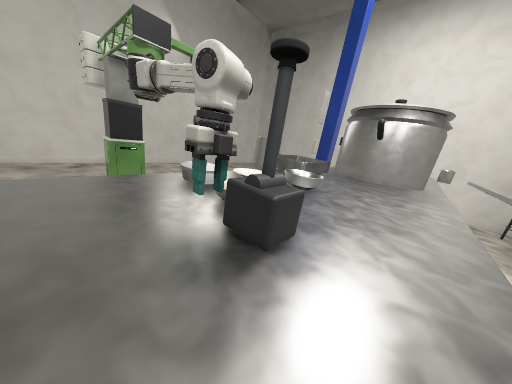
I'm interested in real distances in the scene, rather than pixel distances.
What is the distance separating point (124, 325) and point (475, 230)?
5555mm

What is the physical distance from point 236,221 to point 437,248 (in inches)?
18.52

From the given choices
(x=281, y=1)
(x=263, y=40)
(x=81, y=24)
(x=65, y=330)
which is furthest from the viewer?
(x=263, y=40)

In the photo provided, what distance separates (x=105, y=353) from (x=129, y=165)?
126.9 centimetres

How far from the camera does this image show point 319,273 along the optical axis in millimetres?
277

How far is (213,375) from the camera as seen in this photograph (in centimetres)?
14.3

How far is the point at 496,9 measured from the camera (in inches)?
130.56

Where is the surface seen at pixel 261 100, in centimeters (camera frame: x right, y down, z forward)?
(21.0, -349.6, 698.6)

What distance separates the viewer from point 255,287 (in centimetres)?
23.3

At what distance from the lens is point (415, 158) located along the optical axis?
1.16 meters

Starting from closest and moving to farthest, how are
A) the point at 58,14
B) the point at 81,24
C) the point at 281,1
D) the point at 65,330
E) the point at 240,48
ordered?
the point at 65,330
the point at 58,14
the point at 81,24
the point at 281,1
the point at 240,48

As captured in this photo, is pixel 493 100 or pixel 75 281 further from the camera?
pixel 493 100

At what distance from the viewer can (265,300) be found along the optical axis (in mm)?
216

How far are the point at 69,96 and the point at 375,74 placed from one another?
6.71 m

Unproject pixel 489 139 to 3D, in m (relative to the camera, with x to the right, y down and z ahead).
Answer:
(4.519, -1.016, 3.539)

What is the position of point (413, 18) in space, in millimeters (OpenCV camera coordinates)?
(3477, -3831, 4038)

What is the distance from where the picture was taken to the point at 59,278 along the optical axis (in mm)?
203

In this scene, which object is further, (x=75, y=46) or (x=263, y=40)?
(x=263, y=40)

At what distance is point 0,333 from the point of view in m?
0.15

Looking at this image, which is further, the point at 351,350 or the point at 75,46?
the point at 75,46

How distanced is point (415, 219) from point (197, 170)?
70.7 centimetres

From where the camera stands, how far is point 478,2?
343.8 cm

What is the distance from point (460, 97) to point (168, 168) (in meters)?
6.50
